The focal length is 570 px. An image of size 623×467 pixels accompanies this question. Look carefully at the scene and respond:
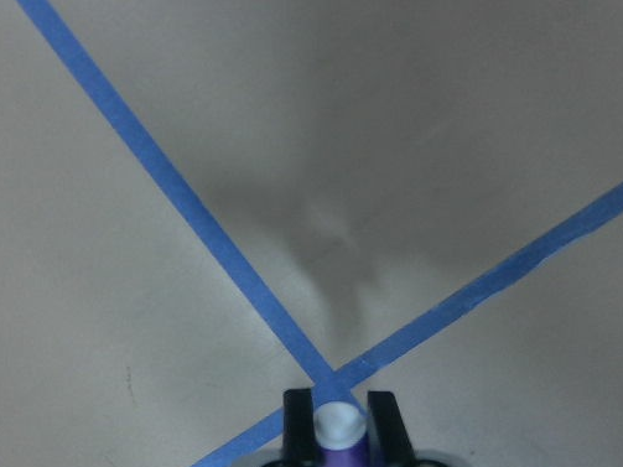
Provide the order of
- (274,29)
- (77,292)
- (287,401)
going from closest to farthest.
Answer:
(287,401) < (274,29) < (77,292)

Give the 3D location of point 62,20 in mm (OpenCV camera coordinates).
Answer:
(-97, -83, 219)

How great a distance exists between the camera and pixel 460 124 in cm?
22.2

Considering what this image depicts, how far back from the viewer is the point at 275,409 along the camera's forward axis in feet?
0.811

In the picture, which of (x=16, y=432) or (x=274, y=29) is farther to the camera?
(x=16, y=432)

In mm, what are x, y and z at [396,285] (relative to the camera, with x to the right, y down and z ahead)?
(35, 21, 235)

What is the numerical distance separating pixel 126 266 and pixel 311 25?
122 millimetres

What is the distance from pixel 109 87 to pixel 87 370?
12.1cm

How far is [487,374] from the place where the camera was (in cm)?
24.1

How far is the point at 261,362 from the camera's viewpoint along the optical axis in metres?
0.243

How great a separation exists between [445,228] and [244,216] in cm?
8.0

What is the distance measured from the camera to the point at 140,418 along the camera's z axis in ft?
0.821

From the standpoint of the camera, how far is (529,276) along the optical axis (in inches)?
9.17

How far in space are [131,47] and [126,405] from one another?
0.494ft

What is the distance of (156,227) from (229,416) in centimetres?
8.8

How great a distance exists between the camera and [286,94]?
0.222 m

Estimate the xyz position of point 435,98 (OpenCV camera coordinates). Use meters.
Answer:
(0.047, -0.052, 0.221)

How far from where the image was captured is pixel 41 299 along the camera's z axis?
241 millimetres

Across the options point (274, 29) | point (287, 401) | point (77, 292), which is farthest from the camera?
point (77, 292)

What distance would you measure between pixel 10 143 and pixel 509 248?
205mm

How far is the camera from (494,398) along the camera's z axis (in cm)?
24.3

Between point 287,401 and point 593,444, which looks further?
point 593,444

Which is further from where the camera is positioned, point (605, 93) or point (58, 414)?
point (58, 414)
